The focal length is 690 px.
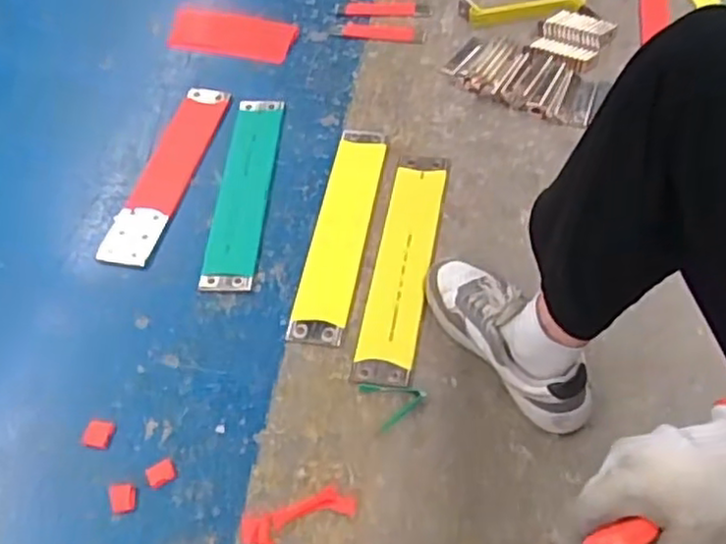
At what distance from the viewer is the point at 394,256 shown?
101.3cm

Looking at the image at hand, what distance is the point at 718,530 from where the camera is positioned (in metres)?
0.37

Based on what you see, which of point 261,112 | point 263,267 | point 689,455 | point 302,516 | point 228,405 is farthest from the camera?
point 261,112

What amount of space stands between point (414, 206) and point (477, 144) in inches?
6.71

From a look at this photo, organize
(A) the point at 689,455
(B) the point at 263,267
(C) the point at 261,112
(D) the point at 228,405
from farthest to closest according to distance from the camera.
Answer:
(C) the point at 261,112
(B) the point at 263,267
(D) the point at 228,405
(A) the point at 689,455

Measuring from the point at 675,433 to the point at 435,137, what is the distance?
2.644 ft

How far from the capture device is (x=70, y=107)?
120.7cm

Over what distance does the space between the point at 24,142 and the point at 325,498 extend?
2.500 feet

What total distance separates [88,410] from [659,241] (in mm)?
723

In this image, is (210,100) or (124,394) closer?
(124,394)

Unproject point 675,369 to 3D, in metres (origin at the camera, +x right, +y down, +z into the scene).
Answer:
(0.408, 0.128, 0.885)

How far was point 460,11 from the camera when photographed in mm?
1289

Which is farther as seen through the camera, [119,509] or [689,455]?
[119,509]

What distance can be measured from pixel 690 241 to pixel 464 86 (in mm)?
673

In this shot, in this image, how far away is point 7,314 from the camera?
1.00m

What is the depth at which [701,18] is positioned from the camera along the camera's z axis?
0.52 metres

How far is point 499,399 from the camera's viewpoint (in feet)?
2.88

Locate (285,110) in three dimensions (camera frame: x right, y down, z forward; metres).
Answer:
(-0.133, -0.279, 1.207)

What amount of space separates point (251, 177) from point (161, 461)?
46.9 centimetres

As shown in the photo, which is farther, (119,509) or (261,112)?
(261,112)

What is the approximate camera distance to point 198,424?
90.6 centimetres

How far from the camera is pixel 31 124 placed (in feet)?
3.86

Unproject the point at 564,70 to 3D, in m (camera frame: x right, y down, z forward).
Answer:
(0.340, -0.341, 1.156)
